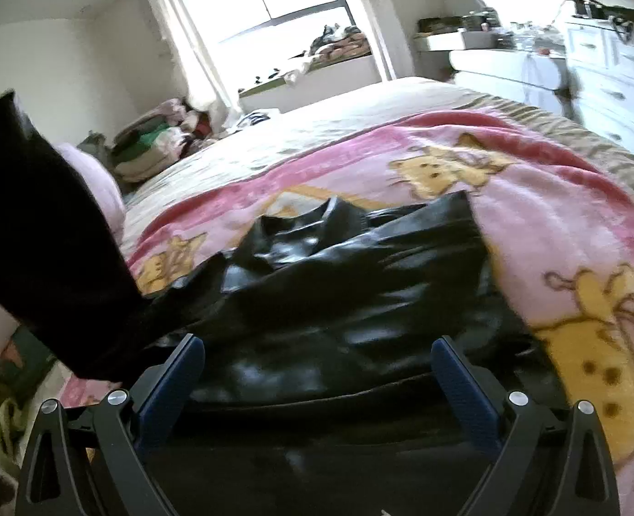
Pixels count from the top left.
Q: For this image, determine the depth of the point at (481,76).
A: 1.375m
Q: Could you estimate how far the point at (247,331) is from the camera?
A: 0.270m
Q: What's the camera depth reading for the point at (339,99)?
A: 1.281m
